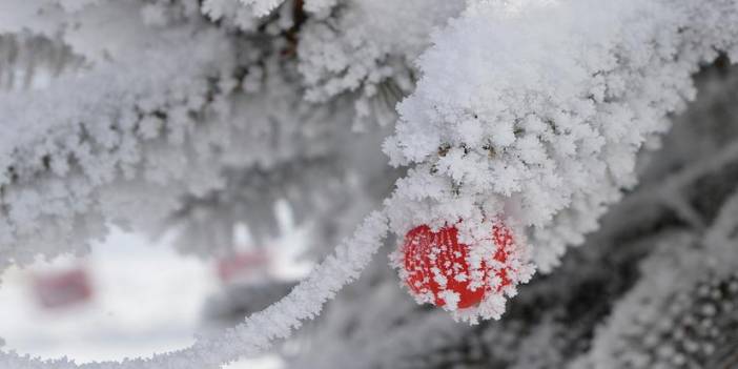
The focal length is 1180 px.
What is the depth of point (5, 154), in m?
0.74
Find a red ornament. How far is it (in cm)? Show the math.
Location: (453, 265)
Opposite edges: (404, 262), (511, 270)
Span in pixels = sqrt((511 - 404)^2 + (270 - 262)^2) = 107 px
Physical span: about 5.8 cm
Distance from the camera = focal length * physical span / span in pixels = 1180 * 5.8 / 107 = 64.0 cm
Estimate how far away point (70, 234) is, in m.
0.77
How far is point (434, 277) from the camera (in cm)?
63.7
